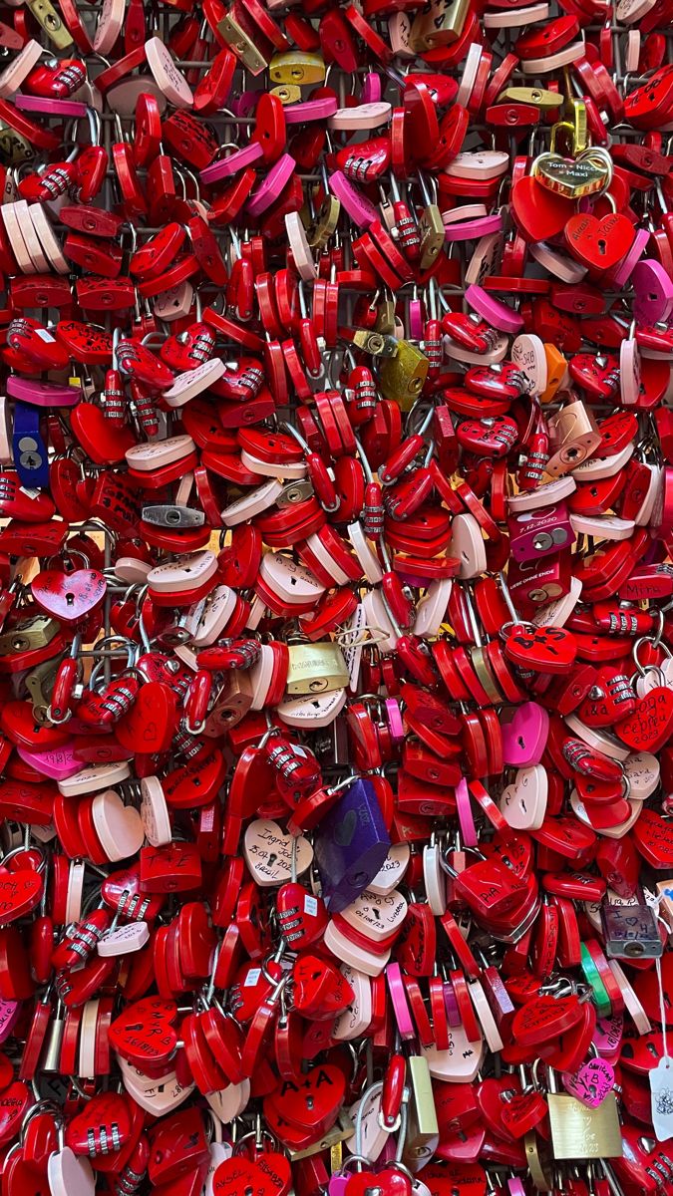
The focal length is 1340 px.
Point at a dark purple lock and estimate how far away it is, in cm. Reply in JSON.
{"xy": [351, 845], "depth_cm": 73.0}
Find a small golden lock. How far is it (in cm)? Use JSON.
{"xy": [404, 375], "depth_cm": 75.4}
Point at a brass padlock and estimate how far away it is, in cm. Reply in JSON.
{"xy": [421, 1114], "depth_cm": 72.7}
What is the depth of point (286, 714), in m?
0.746
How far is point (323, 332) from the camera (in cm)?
74.5
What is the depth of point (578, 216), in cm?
75.1
